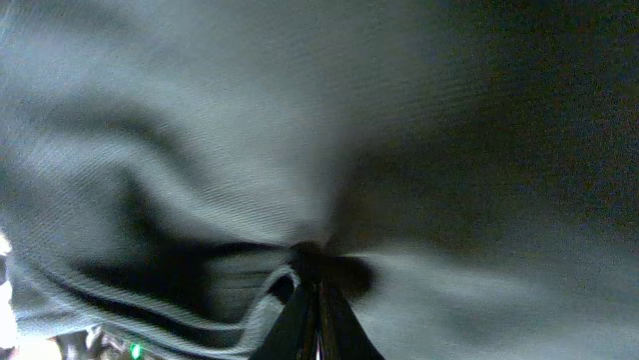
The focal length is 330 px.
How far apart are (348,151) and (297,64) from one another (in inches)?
1.06

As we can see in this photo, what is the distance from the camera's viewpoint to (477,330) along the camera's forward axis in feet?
0.37

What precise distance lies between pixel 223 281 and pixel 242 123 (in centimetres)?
6.0

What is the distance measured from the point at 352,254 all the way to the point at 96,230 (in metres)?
0.09

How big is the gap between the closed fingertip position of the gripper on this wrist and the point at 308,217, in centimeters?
2.4

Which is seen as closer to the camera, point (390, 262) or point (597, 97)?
point (597, 97)

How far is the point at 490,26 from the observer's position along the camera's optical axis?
66 mm

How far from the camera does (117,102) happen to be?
3.89 inches

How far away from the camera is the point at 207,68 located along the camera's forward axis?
0.09 m

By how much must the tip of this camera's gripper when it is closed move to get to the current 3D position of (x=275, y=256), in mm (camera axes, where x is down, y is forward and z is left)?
(-8, 18, 14)

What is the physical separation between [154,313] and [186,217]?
0.04 meters

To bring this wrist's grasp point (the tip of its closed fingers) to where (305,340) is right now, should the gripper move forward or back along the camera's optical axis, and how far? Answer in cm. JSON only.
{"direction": "back", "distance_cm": 3.1}

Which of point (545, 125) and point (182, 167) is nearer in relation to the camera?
point (545, 125)

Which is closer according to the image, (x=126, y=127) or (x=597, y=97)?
(x=597, y=97)

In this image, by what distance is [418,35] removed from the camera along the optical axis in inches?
2.80

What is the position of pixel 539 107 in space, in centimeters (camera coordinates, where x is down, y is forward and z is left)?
(-1.6, 7.3, -5.1)

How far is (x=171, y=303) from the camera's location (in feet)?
0.39

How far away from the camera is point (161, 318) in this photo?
0.384 ft

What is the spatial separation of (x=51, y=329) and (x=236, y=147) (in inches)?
4.05

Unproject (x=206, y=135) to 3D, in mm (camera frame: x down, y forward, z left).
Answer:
(-13, 100, 34)

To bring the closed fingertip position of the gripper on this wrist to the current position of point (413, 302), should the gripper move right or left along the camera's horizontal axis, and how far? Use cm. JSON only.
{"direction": "right", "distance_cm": 3.5}

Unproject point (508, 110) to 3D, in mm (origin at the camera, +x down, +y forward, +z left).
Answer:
(-16, 75, -45)

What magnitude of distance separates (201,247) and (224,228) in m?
0.01

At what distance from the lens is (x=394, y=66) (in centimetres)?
7.6

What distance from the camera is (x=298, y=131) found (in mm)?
92
